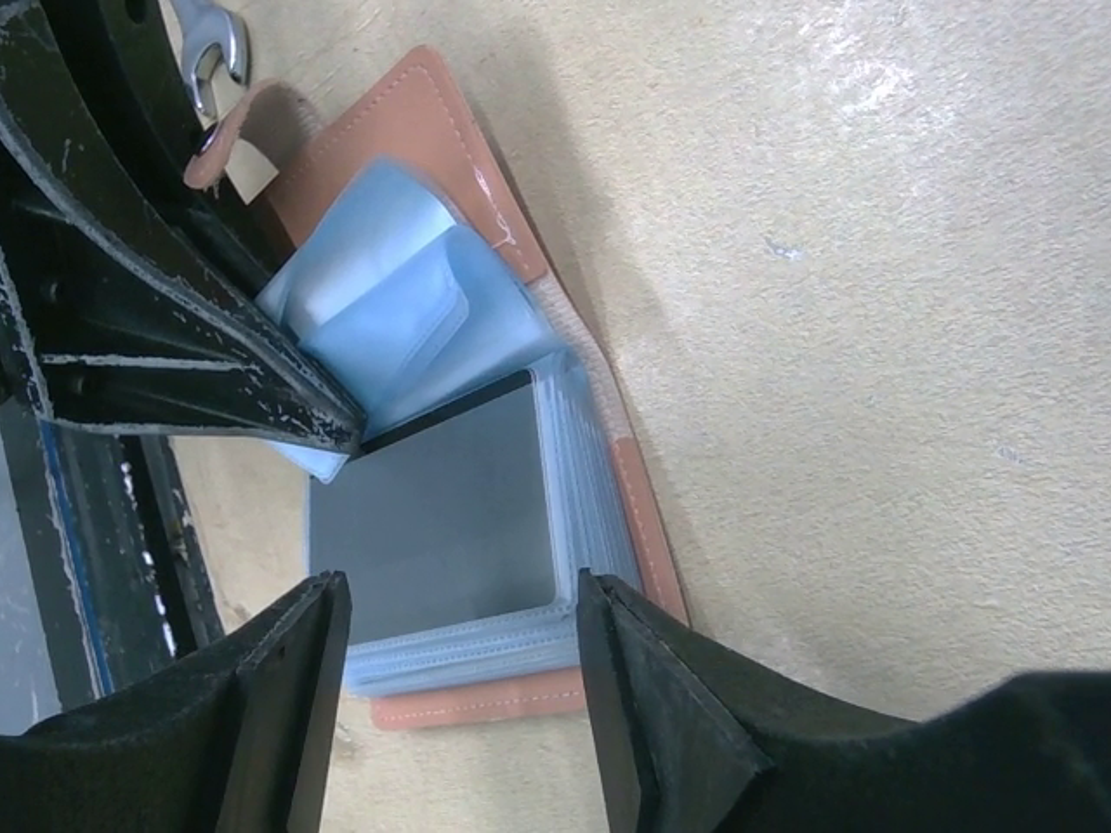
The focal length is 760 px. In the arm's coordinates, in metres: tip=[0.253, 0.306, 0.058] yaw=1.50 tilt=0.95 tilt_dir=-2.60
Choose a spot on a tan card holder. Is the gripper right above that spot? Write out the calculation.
Tan card holder: pixel (410, 122)
Going straight down, the gripper lands at: (517, 543)
Offset right in the image ≈ -0.031 m
Offset up in the image ≈ 0.094 m
Image right, in the arm's axes = (cos(yaw), sin(yaw)) = (cos(1.50), sin(1.50)) = (0.071, 0.997)
Image up, in the arm's axes = (-sin(yaw), cos(yaw)) = (-0.997, 0.071)
Move = offset right × image right + offset up × image up = -0.031 × (0.071, 0.997) + 0.094 × (-0.997, 0.071) = (-0.096, -0.024) m
Target = tip + move = (0.253, 0.306) + (-0.096, -0.024) = (0.157, 0.282) m
Length of the move = √((-0.096)² + (-0.024)²) = 0.099 m
Lined up (within 0.02 m)? 0.099 ≥ 0.02, so no
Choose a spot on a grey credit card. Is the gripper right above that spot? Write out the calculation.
Grey credit card: pixel (429, 516)
Going straight down, the gripper lands at: (517, 543)
Offset right in the image ≈ -0.027 m
Offset up in the image ≈ 0.002 m
Image right, in the arm's axes = (cos(yaw), sin(yaw)) = (cos(1.50), sin(1.50)) = (0.071, 0.997)
Image up, in the arm's axes = (-sin(yaw), cos(yaw)) = (-0.997, 0.071)
Move = offset right × image right + offset up × image up = -0.027 × (0.071, 0.997) + 0.002 × (-0.997, 0.071) = (-0.004, -0.027) m
Target = tip + move = (0.253, 0.306) + (-0.004, -0.027) = (0.249, 0.279) m
Length of the move = √((-0.004)² + (-0.027)²) = 0.027 m
Lined up (within 0.02 m)? 0.027 ≥ 0.02, so no
